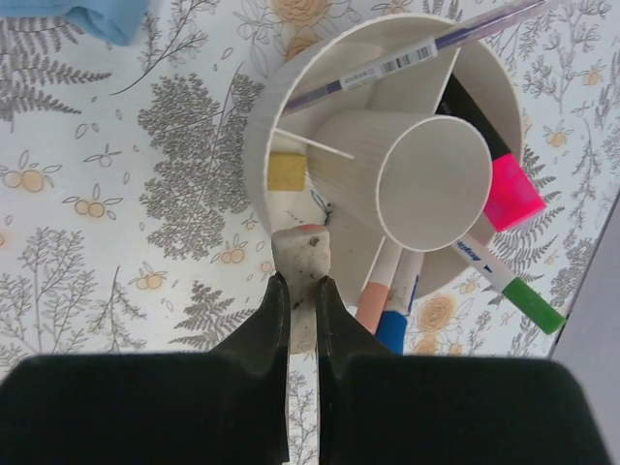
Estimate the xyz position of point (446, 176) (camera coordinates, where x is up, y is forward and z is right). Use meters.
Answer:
(0.030, 0.190, 0.068)

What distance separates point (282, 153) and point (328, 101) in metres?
0.044

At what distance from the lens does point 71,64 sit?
210 mm

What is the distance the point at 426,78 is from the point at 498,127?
0.185 ft

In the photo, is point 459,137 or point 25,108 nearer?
point 459,137

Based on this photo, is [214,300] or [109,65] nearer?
[109,65]

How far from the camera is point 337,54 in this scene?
228mm

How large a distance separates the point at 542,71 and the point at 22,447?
0.387 metres

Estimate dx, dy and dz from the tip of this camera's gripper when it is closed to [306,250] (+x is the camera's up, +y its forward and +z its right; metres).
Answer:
(0.014, -0.010, 0.000)

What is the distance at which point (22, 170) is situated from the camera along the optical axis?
21.9 cm

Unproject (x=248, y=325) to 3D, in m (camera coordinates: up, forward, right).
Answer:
(-0.022, 0.095, -0.015)

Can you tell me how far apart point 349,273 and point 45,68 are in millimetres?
204

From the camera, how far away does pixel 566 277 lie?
1.326 feet

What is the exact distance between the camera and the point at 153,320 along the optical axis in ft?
0.897

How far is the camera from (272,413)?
5.3 centimetres

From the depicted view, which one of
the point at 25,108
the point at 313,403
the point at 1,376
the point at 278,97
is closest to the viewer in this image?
the point at 278,97

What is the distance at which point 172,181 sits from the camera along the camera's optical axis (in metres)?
0.247

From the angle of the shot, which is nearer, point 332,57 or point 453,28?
point 453,28

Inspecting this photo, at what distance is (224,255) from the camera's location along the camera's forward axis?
0.275 meters

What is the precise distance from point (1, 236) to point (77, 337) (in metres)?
0.081

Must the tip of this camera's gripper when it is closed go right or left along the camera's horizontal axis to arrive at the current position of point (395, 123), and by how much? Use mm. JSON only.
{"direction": "right", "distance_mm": 40}

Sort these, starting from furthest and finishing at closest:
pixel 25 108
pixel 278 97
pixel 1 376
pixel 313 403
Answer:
pixel 313 403 → pixel 1 376 → pixel 25 108 → pixel 278 97

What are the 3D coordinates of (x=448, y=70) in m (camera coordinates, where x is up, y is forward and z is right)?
(0.079, 0.179, 0.065)

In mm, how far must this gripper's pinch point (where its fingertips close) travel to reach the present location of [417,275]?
91

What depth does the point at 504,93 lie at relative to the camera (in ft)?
0.656

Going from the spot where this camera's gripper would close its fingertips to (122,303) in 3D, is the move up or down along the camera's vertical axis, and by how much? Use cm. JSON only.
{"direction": "down", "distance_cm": 2.7}

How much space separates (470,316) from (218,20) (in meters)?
0.334
